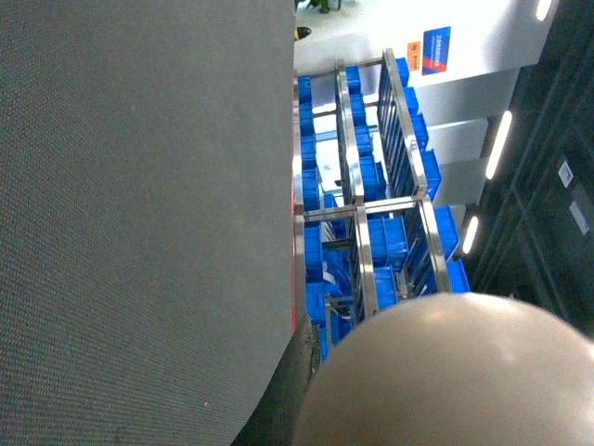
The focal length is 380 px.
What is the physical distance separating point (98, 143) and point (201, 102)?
202mm

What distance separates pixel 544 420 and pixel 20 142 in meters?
0.235

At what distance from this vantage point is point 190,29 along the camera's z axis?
0.413 meters

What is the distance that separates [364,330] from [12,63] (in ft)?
0.719

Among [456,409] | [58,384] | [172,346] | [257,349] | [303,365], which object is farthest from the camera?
[257,349]

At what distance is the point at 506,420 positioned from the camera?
0.062m

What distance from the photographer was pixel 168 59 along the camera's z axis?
13.67 inches

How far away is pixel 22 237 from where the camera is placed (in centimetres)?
18.0

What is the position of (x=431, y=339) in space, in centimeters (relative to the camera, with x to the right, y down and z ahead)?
(2.6, 2.2, 7.6)

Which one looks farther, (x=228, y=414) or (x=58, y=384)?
(x=228, y=414)

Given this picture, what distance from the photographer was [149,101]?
12.04 inches

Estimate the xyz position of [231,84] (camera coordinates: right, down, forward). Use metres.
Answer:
(-0.110, -0.216, 0.540)

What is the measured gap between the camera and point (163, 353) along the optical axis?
28.4 centimetres

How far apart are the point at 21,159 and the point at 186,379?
20.9 centimetres

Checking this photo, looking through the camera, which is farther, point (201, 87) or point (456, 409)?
point (201, 87)

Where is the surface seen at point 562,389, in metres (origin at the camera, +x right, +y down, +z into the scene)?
(0.044, 0.027, 0.064)

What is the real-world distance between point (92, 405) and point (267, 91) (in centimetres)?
68.5

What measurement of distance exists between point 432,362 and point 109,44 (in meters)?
0.298

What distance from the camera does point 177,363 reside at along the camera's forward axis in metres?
0.301

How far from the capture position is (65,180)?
210 mm

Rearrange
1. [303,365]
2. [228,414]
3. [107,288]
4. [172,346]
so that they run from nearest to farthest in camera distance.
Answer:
[303,365] → [107,288] → [172,346] → [228,414]

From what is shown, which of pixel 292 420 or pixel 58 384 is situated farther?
pixel 58 384

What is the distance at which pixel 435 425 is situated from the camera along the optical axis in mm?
63
